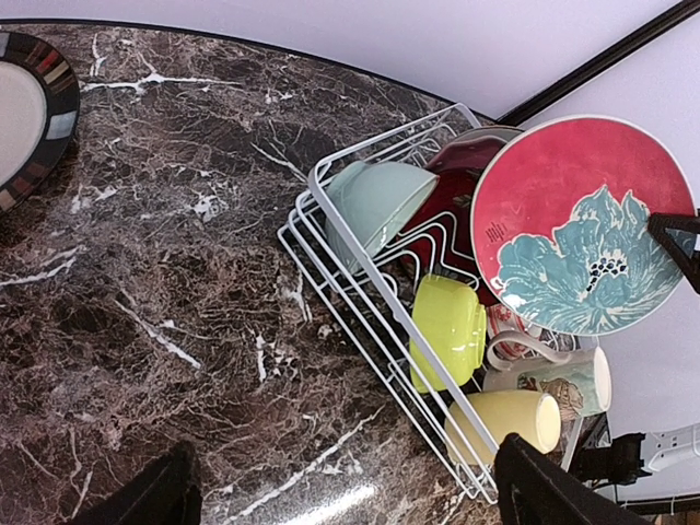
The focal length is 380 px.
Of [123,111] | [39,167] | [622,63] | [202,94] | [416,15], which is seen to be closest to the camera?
[39,167]

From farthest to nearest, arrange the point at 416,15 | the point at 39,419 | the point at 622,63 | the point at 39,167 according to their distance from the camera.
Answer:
the point at 622,63
the point at 416,15
the point at 39,167
the point at 39,419

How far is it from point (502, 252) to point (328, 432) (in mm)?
232

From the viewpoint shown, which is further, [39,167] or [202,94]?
[202,94]

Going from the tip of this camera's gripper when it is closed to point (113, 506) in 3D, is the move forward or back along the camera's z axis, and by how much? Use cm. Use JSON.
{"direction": "back", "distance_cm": 3.7}

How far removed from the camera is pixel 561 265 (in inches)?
12.39

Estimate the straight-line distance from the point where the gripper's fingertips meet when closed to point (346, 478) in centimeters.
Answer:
25.8

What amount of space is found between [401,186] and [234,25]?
0.354 m

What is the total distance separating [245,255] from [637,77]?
2.844 ft

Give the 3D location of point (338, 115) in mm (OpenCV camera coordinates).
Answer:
(-3, -195, 468)

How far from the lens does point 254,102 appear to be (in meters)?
0.395

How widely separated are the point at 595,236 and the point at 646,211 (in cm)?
5.5

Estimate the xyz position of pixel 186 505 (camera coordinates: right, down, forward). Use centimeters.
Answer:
(-4.1, 6.5, 8.0)

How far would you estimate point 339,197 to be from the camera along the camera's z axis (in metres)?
0.295

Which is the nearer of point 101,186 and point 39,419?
point 39,419

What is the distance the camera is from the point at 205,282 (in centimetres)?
30.0

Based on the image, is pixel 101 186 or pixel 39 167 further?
pixel 101 186

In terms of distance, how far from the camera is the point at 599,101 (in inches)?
25.72

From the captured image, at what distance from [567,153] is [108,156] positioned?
1.282 feet

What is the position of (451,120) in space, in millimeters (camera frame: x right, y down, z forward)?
(205, -266, 645)

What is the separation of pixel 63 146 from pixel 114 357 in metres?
0.171

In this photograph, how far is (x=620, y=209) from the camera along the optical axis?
0.260 m

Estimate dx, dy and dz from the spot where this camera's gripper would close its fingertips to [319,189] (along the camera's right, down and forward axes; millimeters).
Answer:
(-16, -103, 152)

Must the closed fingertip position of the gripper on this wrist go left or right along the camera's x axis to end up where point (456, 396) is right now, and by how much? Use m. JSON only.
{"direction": "right", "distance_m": 0.084}

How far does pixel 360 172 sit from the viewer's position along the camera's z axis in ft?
0.986

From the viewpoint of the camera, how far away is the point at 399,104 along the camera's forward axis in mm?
563

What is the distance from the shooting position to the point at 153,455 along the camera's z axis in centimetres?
22.9
